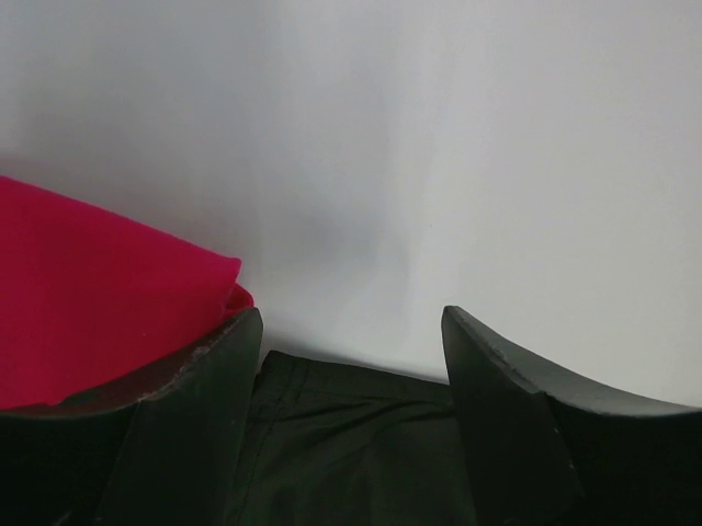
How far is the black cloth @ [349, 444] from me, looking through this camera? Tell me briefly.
19cm.
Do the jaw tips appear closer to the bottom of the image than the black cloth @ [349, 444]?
No.
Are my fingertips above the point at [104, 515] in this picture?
Yes.
